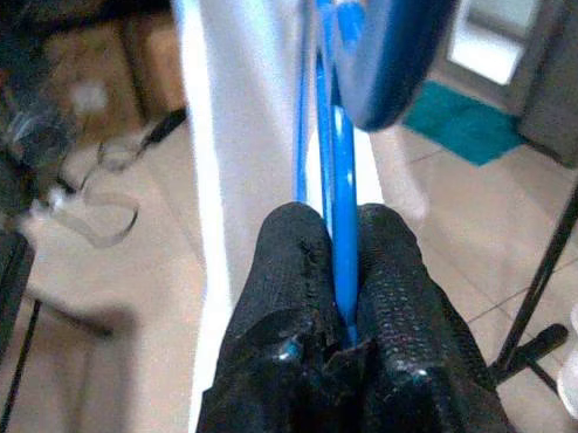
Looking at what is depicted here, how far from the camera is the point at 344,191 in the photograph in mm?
69

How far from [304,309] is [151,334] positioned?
1.011m

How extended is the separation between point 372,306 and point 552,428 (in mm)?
940

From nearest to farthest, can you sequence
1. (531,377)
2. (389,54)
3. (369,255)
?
1. (389,54)
2. (369,255)
3. (531,377)

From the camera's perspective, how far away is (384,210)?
0.088 meters

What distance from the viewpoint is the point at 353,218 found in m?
0.069

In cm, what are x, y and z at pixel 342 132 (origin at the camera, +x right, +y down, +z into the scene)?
(0.8, -1.2, 6.9)

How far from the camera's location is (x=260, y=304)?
6.5 centimetres

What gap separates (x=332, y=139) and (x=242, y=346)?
0.032 meters

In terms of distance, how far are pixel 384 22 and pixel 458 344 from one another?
1.71 inches

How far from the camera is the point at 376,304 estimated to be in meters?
0.066

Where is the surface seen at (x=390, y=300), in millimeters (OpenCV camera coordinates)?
(14, 12, 66)

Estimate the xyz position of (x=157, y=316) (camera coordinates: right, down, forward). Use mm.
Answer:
(-282, 214, 1030)

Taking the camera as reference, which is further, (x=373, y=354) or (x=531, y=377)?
(x=531, y=377)

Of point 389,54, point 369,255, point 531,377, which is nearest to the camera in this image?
point 389,54

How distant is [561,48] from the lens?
3.705 feet

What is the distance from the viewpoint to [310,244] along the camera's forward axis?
0.243ft

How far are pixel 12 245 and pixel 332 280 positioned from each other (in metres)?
0.897

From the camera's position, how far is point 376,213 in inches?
3.38

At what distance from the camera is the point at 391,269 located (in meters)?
0.072

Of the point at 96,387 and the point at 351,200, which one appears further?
the point at 96,387

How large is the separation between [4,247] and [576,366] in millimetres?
916
